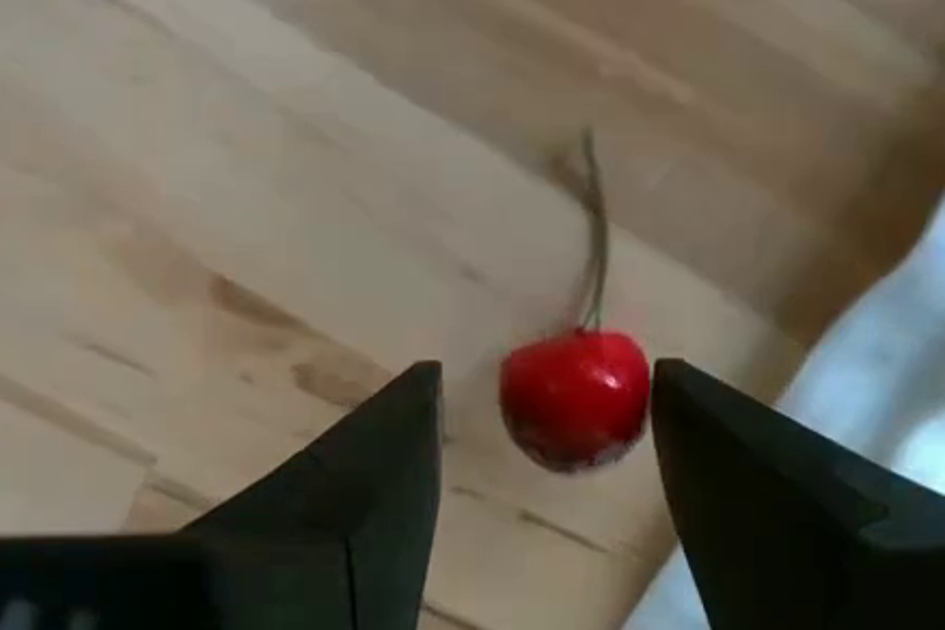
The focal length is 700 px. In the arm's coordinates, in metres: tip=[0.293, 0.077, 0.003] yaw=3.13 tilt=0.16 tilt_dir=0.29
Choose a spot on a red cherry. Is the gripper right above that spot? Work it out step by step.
Red cherry: at (574, 398)
Spot straight below the gripper: (558, 389)
Error right in the image ≈ 0.003 m
Error up in the image ≈ 0.001 m
Image right, in the arm's axes = (cos(yaw), sin(yaw)) = (cos(3.13), sin(3.13)) = (-1.000, 0.012)
Image up, in the arm's axes = (-sin(yaw), cos(yaw)) = (-0.012, -1.000)
Move = error right × image right + error up × image up = 0.003 × (-1.000, 0.012) + 0.001 × (-0.012, -1.000) = (-0.003, -0.001) m
Target = tip + move = (0.293, 0.077) + (-0.003, -0.001) = (0.290, 0.076) m
Length of the move = √((-0.003)² + (-0.001)²) = 0.003 m
Lined up (within 0.02 m)? 0.003 < 0.02, so yes
